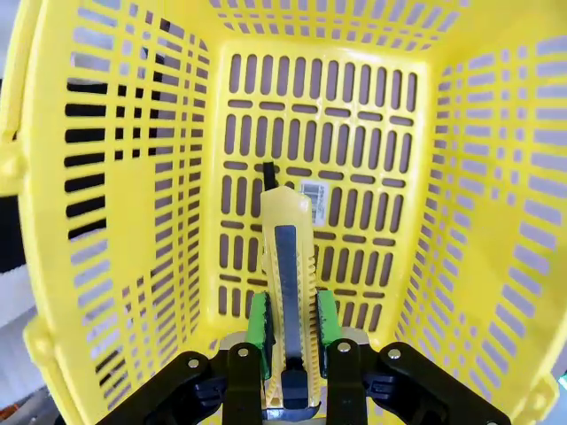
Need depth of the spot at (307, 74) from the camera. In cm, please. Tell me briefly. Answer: The estimated depth of the spot at (307, 74) from the camera is 25.0 cm.
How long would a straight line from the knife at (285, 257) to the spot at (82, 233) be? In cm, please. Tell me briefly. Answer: Straight-line distance, the knife at (285, 257) to the spot at (82, 233): 10.2 cm.
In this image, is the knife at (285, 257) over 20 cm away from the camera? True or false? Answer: False
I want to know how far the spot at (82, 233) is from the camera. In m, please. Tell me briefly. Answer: In camera coordinates, the spot at (82, 233) has a depth of 0.139 m.
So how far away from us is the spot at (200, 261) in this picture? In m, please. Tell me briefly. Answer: The depth of the spot at (200, 261) is 0.288 m.
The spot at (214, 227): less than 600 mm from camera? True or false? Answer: True
